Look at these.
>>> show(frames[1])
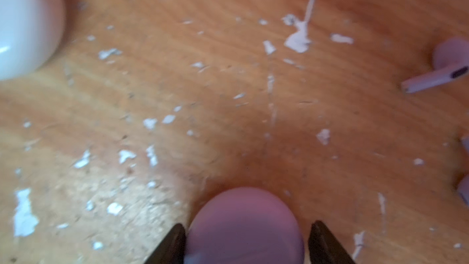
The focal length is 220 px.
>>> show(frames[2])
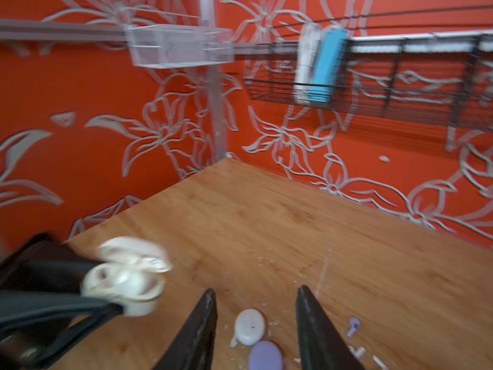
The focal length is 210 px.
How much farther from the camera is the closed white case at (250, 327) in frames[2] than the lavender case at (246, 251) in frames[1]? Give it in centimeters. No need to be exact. 24
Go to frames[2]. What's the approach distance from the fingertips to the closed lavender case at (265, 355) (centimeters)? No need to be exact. 10
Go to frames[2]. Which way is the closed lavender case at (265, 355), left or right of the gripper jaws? right
